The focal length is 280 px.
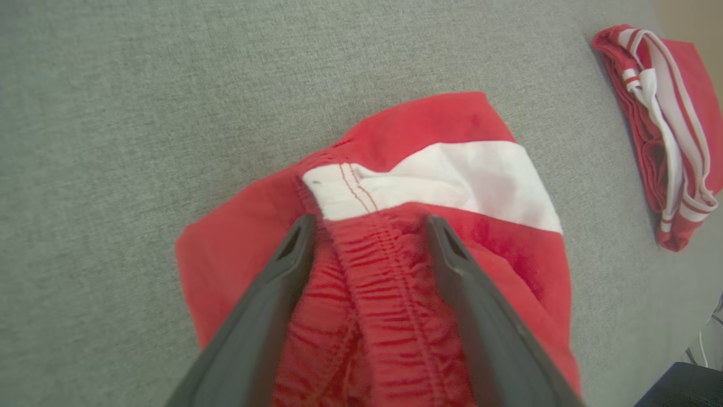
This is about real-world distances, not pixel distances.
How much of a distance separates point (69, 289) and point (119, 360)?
0.032 meters

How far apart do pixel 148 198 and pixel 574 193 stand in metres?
0.251

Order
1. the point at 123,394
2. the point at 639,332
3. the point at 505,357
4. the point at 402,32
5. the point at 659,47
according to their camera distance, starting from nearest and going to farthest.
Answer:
the point at 505,357, the point at 123,394, the point at 402,32, the point at 659,47, the point at 639,332

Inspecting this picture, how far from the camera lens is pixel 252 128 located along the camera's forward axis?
0.406 ft

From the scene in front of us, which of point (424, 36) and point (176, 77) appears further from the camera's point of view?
point (424, 36)

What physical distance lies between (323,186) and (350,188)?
0.034ft

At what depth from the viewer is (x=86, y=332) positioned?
95mm

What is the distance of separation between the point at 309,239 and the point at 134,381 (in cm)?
8.8

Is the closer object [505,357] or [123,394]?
[505,357]

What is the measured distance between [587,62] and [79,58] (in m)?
0.324

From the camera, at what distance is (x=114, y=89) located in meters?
0.108

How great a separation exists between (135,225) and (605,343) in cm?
30.7

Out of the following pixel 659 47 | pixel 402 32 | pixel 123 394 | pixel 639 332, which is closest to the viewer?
pixel 123 394

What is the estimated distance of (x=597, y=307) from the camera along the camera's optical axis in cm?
19.7

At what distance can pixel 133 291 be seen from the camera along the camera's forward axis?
0.102m

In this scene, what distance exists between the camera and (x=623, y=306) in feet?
0.691

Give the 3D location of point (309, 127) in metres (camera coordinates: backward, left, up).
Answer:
(-0.132, 0.025, 0.042)

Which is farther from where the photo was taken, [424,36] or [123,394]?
[424,36]

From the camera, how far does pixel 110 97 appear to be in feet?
0.352

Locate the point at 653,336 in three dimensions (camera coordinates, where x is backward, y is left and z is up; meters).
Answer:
(-0.232, -0.263, -0.109)

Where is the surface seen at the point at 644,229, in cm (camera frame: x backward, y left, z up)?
(-22.3, -24.0, -1.2)

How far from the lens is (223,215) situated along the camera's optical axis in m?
0.105

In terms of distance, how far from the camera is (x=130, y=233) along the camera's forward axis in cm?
10.4
